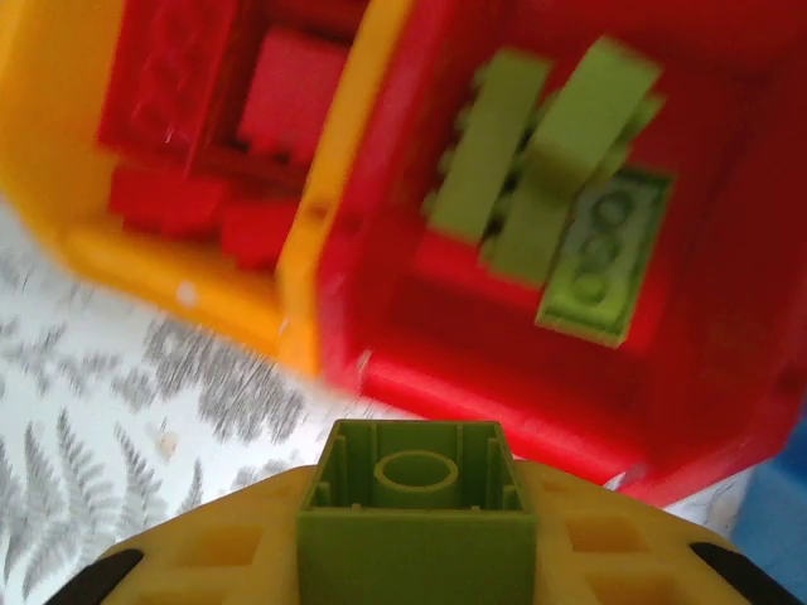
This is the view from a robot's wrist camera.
Question: Next, the distance between the small green brick at (511,82) and the square lime-green plastic brick at (416,513).
Answer: 0.15 meters

Question: how long is the small green brick at (511,82)
Answer: 0.07 meters

Question: The small green brick at (511,82) — depth?
Answer: 0.17 meters

Question: Estimate the small green brick at (511,82)'s real width, not how big it looks in the image.
Answer: 0.02 meters

